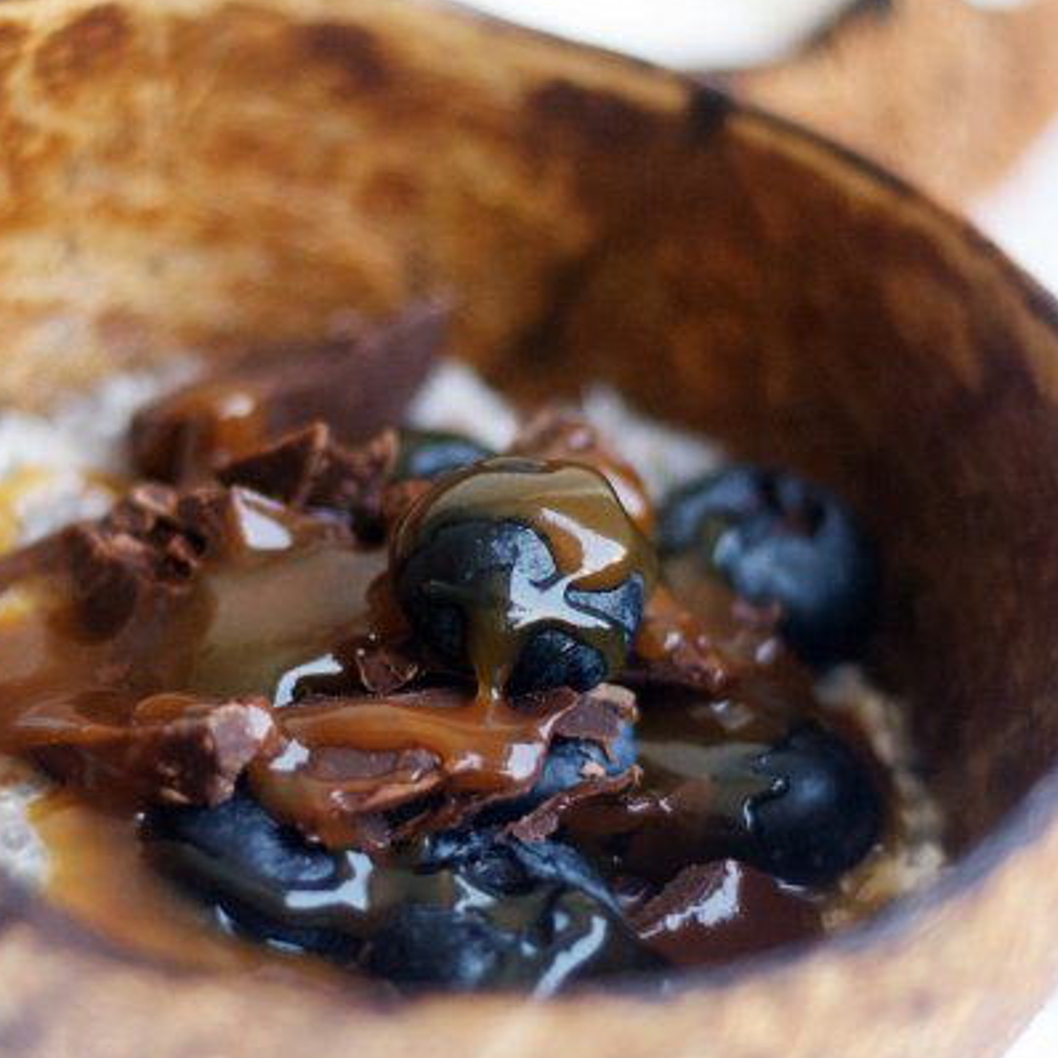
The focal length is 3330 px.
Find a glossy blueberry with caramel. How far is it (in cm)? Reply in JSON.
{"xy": [522, 575], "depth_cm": 21.0}
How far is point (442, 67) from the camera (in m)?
0.253
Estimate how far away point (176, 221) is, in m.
0.260
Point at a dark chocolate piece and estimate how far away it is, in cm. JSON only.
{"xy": [293, 394], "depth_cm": 25.0}
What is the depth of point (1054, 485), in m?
0.234
